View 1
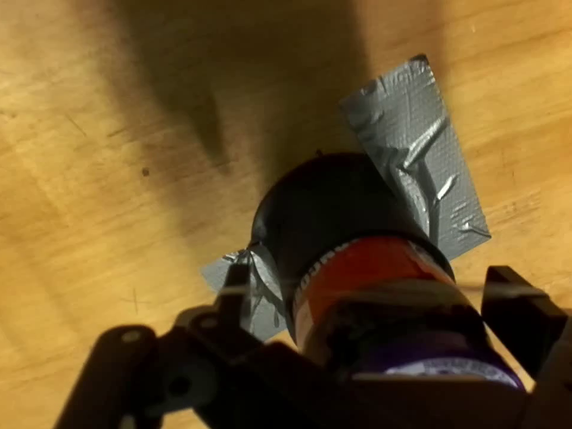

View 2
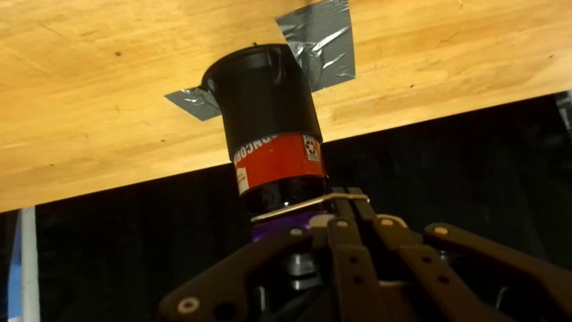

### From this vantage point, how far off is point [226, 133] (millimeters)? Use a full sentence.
From the look of it, point [226, 133] is 264 millimetres from the camera.

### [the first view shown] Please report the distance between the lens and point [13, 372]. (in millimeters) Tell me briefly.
The camera sees point [13, 372] at a depth of 280 millimetres.

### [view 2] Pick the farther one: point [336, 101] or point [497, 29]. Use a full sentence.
Given point [336, 101] and point [497, 29], the farther one from the lens is point [336, 101].

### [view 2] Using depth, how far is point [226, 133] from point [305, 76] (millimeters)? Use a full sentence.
The actual distance between point [226, 133] and point [305, 76] is close to 88 millimetres.

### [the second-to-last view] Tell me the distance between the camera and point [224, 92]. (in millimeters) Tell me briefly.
Point [224, 92] is at a depth of 217 millimetres.

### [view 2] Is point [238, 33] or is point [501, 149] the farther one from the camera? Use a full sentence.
Given point [238, 33] and point [501, 149], the farther one from the lens is point [501, 149].

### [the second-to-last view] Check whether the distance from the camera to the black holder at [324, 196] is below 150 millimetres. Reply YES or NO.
NO

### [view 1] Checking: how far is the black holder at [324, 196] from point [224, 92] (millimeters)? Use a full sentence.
The distance from the black holder at [324, 196] to point [224, 92] is 72 millimetres.

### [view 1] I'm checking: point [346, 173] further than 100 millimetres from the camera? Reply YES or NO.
YES

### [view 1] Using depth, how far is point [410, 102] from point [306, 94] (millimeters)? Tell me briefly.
distance from point [410, 102] to point [306, 94] is roughly 55 millimetres

